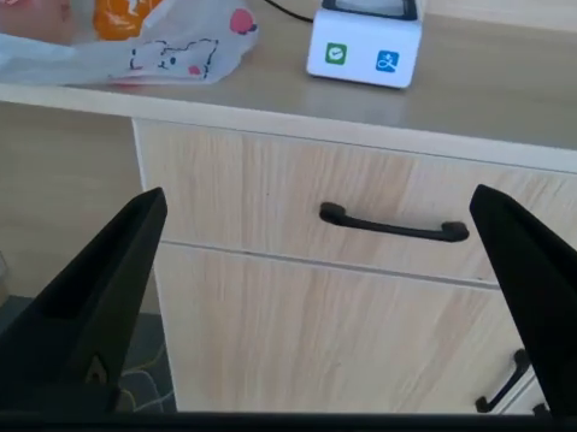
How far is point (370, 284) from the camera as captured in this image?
0.410 m

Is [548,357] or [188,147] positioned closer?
[548,357]

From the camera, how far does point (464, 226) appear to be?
344 millimetres

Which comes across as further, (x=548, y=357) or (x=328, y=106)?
(x=328, y=106)

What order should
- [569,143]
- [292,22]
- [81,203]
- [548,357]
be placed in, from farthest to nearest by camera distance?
[81,203] → [292,22] → [569,143] → [548,357]

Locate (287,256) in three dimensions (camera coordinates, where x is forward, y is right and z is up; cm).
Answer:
(39.3, -0.2, -4.1)

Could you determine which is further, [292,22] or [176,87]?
[292,22]

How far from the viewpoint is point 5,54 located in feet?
0.670

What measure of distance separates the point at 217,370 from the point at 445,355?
0.295 metres

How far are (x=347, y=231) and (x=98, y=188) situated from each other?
70.8cm

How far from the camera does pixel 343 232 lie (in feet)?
1.192

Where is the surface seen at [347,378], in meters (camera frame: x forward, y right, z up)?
(0.521, 0.078, -0.215)

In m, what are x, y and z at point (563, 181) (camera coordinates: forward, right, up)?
(0.310, 0.218, 0.028)

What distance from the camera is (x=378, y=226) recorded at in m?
0.337

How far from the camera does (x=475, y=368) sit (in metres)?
0.487

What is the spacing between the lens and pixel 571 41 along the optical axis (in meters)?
0.556

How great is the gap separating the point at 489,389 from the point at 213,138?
476mm

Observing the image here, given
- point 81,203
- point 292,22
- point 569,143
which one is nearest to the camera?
point 569,143

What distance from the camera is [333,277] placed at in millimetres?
406

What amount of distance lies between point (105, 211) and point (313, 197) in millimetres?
743

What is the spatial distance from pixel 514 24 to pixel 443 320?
47.7cm

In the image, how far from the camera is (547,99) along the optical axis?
0.371 m

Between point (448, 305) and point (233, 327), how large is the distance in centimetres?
24.8
